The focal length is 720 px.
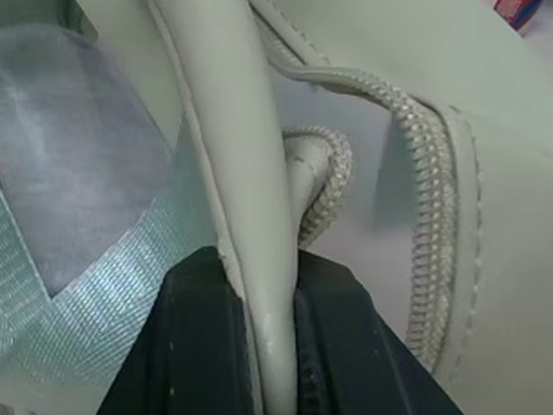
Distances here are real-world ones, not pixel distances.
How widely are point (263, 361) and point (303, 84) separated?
1.93 inches

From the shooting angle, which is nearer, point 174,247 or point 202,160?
point 202,160

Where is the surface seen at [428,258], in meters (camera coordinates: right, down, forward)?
(0.018, 0.006, 0.089)

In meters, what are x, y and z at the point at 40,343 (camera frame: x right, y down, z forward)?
(-0.043, 0.025, 0.126)

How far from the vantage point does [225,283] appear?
0.078m

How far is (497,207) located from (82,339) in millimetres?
69

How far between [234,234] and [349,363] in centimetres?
2.0

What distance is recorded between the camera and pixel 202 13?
0.092 meters

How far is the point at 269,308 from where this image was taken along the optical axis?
7.7 centimetres

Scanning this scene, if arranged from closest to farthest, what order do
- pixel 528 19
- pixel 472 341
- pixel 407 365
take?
1. pixel 407 365
2. pixel 472 341
3. pixel 528 19

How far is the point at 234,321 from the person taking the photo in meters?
0.072

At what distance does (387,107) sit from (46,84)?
0.354 feet

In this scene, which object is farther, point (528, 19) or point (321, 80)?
point (528, 19)

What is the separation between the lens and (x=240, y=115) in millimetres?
86

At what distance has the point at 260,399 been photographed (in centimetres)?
7.3

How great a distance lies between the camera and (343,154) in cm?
9.2

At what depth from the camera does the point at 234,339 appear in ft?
0.227
